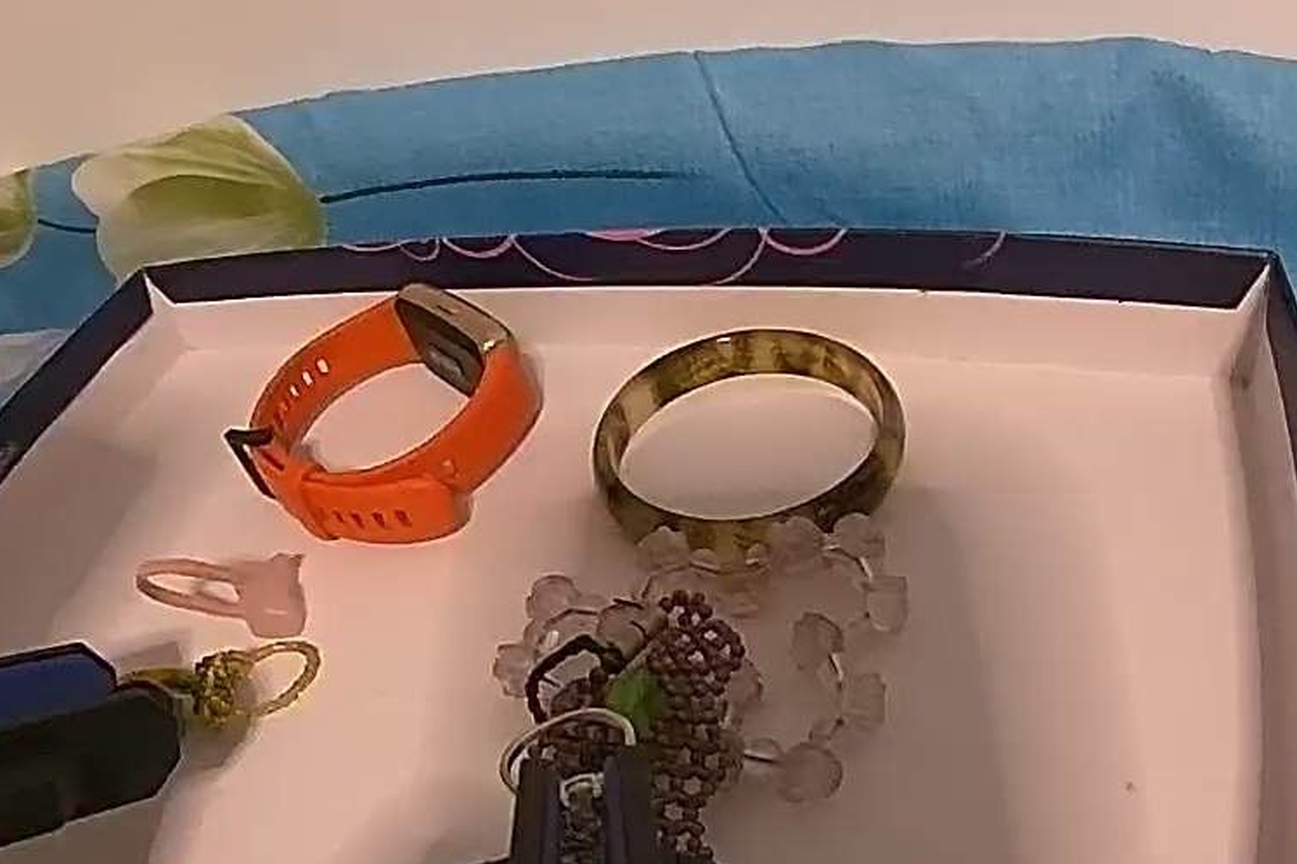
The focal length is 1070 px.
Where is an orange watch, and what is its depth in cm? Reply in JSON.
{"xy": [414, 497], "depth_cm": 20.8}
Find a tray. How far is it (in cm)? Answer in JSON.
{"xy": [1107, 818], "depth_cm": 13.8}
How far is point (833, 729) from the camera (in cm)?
15.9
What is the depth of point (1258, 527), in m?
0.161
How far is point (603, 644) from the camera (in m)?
0.170
